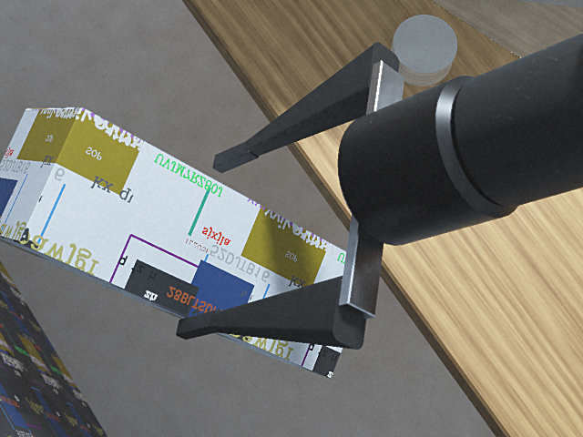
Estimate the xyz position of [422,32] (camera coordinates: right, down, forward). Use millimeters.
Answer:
(88, -126, 652)

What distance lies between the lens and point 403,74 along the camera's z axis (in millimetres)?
657

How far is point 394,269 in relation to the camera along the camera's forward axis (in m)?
0.628

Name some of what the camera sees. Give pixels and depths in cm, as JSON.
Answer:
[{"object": "box", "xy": [154, 226], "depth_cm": 46.2}]

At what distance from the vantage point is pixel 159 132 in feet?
4.786

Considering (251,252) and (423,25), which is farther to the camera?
(423,25)

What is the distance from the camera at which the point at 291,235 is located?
0.509 metres

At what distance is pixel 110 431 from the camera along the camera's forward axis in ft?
4.379

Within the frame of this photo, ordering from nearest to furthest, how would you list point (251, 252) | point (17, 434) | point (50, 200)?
point (50, 200)
point (251, 252)
point (17, 434)

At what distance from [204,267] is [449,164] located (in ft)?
0.548

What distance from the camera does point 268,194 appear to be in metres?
1.432

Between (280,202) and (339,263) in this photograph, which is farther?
(280,202)

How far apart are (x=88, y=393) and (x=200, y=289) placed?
3.036ft

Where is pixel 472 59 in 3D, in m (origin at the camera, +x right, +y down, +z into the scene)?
(0.125, -0.110, 0.670)

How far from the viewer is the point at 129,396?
4.423 ft

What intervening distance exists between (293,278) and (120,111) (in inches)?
39.75

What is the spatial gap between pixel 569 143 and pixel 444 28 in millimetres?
345

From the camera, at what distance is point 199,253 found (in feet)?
1.567
